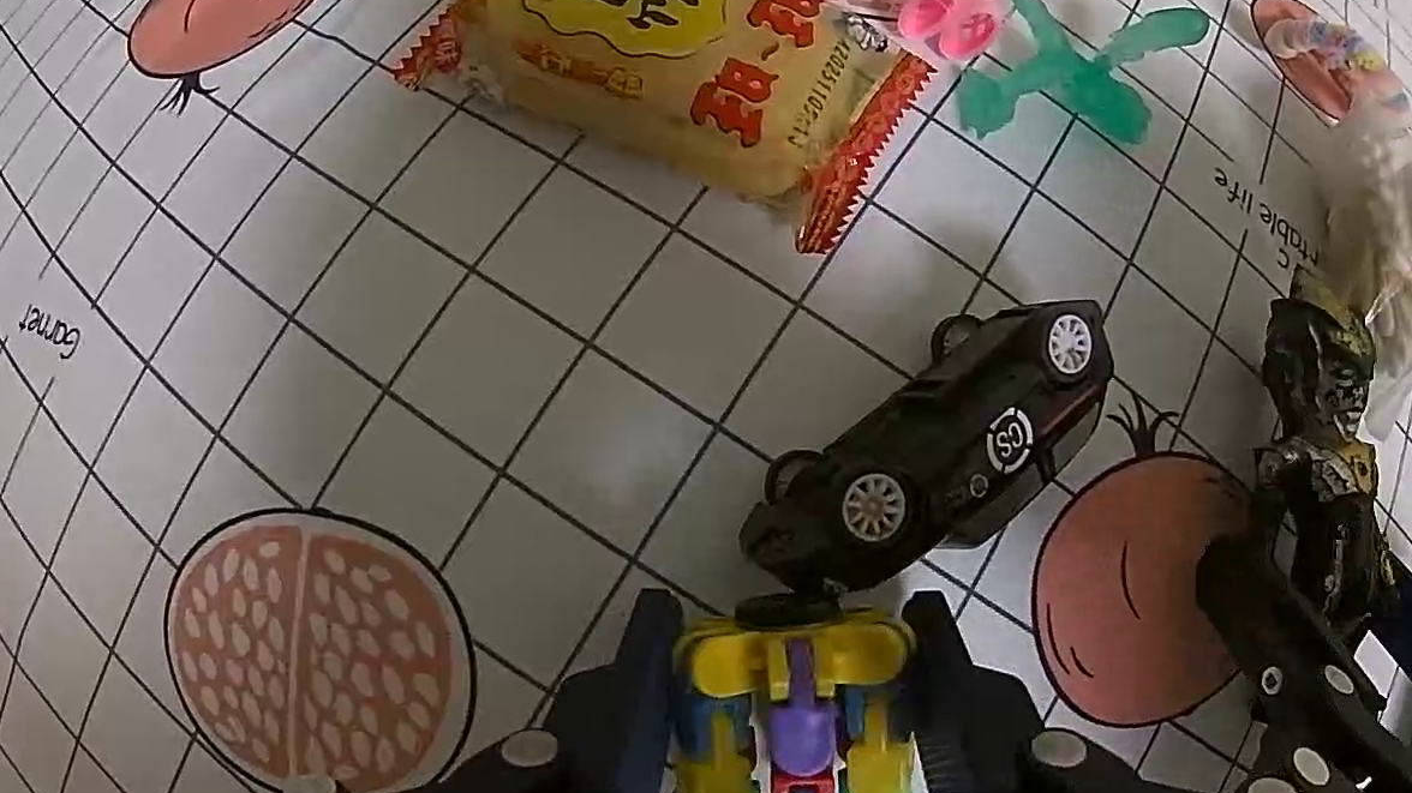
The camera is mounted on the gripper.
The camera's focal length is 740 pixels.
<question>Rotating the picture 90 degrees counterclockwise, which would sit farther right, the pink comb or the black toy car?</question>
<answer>The black toy car.</answer>
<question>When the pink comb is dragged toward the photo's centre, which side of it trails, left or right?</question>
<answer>Right.</answer>
